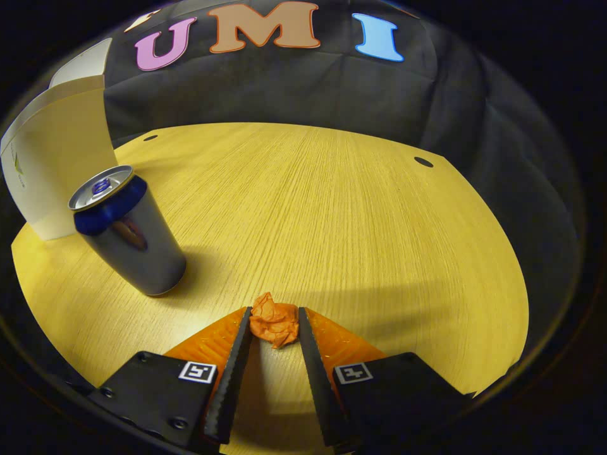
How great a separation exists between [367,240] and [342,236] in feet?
0.092

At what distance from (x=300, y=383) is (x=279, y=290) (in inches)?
3.39

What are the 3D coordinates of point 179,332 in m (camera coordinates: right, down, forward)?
(-0.092, 0.089, 0.117)

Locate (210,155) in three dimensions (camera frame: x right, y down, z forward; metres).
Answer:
(-0.171, -0.161, 0.350)

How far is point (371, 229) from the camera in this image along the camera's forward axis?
22.9 cm

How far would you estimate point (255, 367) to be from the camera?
10.7cm

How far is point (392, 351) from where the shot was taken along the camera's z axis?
12.5 centimetres

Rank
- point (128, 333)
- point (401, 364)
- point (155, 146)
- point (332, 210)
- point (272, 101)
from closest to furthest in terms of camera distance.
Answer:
1. point (401, 364)
2. point (128, 333)
3. point (332, 210)
4. point (155, 146)
5. point (272, 101)

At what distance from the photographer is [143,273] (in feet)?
0.373

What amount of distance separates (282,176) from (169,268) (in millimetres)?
216

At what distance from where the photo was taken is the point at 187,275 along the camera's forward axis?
0.517 feet

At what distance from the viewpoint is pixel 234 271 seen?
16.8 cm

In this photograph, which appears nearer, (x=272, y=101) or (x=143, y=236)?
(x=143, y=236)

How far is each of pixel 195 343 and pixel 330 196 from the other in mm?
239

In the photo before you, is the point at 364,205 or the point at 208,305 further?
the point at 364,205

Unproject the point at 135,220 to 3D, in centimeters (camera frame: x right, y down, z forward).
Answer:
(-9.8, -0.8, 9.4)

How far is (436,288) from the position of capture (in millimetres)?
175

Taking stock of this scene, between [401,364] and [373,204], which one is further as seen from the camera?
[373,204]

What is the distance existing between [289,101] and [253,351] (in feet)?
2.306

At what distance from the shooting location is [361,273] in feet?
0.594

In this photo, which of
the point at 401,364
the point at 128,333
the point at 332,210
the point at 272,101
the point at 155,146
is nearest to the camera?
the point at 401,364

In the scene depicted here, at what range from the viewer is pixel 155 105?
0.518 meters

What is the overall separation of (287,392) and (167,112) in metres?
0.930
